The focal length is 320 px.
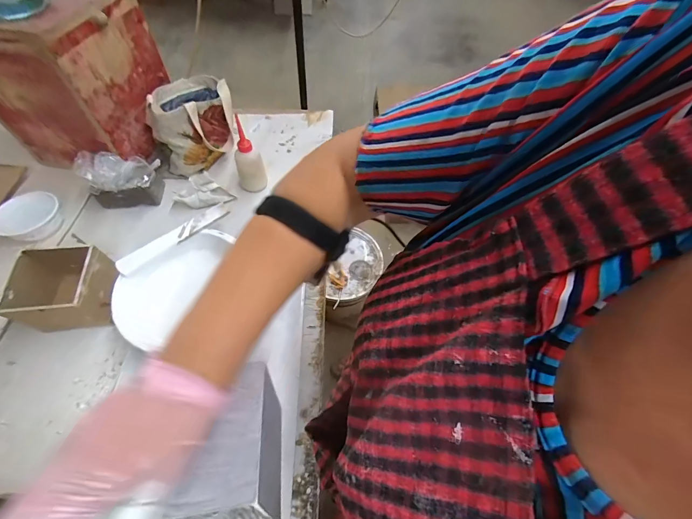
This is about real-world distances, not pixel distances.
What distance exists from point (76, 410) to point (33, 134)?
1.900 feet

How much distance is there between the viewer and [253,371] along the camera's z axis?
287 mm

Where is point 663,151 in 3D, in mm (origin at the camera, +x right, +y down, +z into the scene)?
(122, -41, 121)

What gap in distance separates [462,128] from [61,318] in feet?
2.11

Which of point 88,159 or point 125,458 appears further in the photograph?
point 88,159

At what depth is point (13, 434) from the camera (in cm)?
48.5

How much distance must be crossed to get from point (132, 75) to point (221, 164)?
24.1cm

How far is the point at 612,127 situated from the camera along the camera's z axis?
136mm

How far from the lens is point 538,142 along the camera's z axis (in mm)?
159

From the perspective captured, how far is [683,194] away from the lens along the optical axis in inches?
4.58

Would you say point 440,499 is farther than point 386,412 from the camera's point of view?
No

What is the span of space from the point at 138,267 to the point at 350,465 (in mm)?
496

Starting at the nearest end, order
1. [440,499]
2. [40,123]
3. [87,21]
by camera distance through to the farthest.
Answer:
[440,499] < [87,21] < [40,123]

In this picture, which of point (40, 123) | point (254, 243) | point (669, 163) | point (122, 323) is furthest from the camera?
point (40, 123)

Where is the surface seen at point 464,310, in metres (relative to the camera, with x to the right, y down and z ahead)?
(0.068, 0.030, 0.181)

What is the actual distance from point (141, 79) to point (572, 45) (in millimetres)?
840

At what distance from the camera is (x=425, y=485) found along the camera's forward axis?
164 millimetres

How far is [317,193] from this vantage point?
0.26 m

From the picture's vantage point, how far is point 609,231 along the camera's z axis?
13.3cm

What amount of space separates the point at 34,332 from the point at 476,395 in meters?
0.73

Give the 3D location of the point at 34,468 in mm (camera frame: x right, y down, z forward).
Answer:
(-460, 309, 466)

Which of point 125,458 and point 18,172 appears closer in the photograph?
point 125,458

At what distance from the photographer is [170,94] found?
730mm
